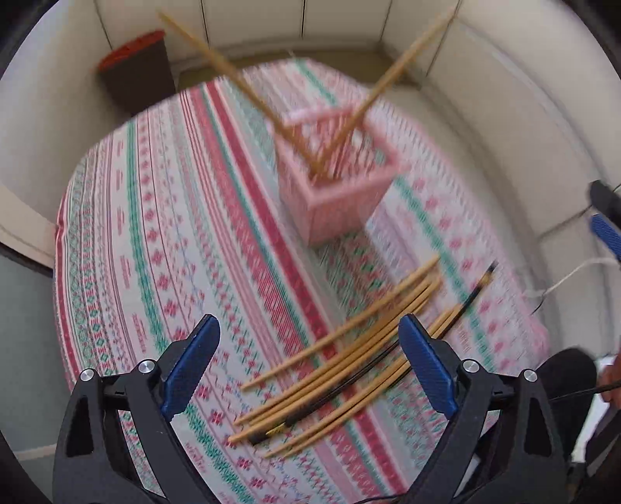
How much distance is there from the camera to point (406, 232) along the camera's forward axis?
0.811ft

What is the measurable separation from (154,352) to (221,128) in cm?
28.4

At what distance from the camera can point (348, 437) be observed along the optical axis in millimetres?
176

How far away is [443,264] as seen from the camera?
0.783 feet

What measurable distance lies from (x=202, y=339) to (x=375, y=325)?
0.164 m

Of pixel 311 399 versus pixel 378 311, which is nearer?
pixel 311 399

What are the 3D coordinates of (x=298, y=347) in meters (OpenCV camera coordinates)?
(-0.011, 0.084, 0.203)

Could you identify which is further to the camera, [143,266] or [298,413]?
[143,266]

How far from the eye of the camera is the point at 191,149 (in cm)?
26.3

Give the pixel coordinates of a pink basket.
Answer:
[337,175]

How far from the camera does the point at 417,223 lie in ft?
0.827

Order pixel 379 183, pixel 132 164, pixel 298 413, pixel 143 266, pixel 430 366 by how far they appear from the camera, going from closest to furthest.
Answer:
pixel 430 366
pixel 379 183
pixel 298 413
pixel 143 266
pixel 132 164

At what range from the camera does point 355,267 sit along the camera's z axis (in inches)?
9.08

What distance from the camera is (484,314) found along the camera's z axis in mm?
223

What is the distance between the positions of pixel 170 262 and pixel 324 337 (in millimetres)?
170

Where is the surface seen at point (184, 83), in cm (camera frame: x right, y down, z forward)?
(-51.5, -69.5, 69.3)

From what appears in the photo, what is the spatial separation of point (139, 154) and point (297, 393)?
0.362 m

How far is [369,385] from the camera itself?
0.629 feet
